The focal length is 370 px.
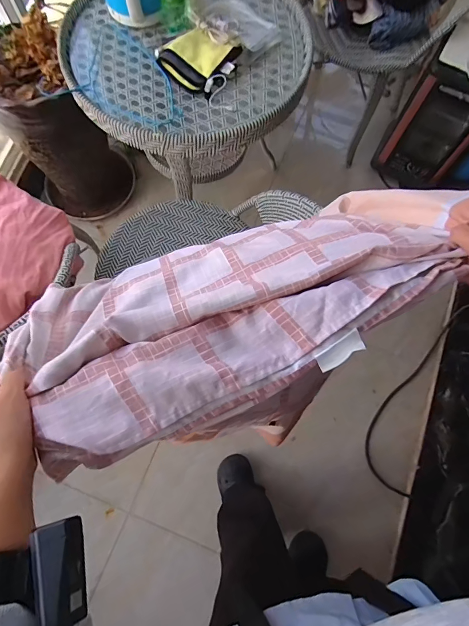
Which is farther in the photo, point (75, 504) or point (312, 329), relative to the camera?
point (75, 504)

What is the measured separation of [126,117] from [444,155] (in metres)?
1.040

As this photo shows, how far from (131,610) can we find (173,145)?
1.164 meters

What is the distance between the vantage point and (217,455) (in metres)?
1.161

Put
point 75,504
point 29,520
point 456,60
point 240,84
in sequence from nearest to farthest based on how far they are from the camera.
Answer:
point 29,520
point 240,84
point 456,60
point 75,504

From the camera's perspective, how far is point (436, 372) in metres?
1.198

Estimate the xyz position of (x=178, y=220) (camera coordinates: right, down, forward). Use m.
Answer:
(-0.145, -0.240, 0.948)

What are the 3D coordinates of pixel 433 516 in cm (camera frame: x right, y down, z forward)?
(56.4, 57.6, 104.0)

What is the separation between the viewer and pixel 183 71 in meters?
0.820

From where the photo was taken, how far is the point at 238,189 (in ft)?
5.048

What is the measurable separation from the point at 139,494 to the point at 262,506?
0.394 metres

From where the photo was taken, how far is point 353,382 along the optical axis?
1233 mm

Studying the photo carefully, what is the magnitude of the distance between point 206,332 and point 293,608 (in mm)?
366

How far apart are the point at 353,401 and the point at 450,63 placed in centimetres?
102.4

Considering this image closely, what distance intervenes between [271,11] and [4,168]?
3.175 feet

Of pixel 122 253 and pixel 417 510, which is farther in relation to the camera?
pixel 417 510

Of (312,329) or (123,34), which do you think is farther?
(123,34)

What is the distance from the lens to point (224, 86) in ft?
2.732

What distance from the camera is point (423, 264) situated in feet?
1.190

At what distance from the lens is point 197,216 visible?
95.2 centimetres

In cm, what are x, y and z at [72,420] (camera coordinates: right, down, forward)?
(-14.2, 9.4, 32.2)

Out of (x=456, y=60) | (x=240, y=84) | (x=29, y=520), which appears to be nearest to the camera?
(x=29, y=520)

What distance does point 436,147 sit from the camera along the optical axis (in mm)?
1224
